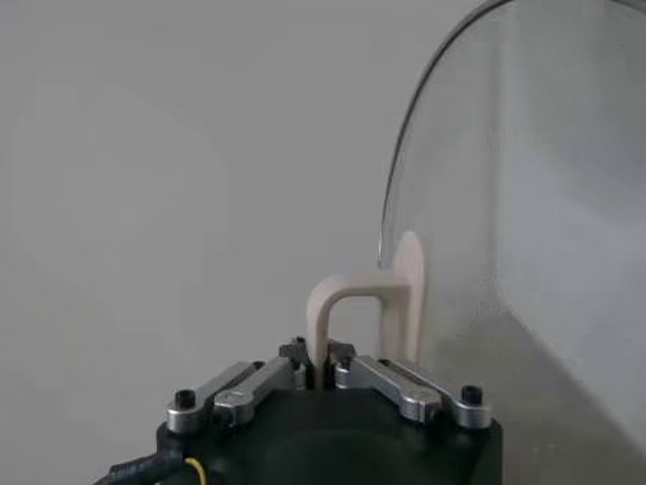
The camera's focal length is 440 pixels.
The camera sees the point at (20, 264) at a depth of 0.584 meters.
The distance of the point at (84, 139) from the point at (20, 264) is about 0.214 meters.
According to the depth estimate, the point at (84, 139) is 0.532 meters from the camera.
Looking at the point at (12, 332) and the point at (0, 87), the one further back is the point at (12, 332).
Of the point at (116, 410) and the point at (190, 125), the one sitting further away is the point at (116, 410).
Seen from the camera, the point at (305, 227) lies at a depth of 0.598 meters.
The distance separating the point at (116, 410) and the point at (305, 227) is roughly 0.436 meters.
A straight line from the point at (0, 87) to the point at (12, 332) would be 0.356 meters long.
